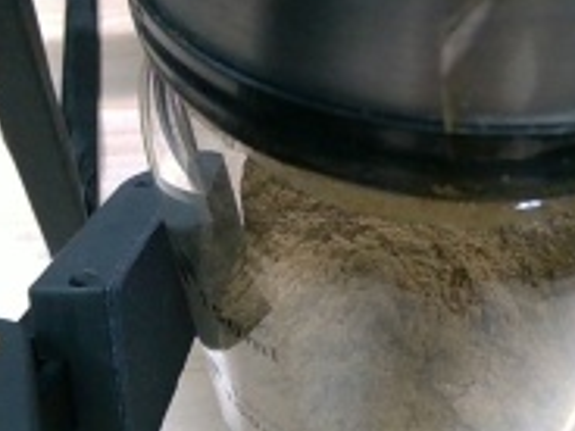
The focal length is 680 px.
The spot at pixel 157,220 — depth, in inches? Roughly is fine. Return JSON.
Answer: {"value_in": 3}
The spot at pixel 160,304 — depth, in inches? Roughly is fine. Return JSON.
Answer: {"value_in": 3}
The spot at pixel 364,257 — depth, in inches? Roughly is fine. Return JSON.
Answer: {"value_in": 2}
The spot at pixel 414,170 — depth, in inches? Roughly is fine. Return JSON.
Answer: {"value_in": 2}
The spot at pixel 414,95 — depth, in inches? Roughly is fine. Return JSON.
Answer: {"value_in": 2}
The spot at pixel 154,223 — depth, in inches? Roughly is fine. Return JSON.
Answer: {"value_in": 3}
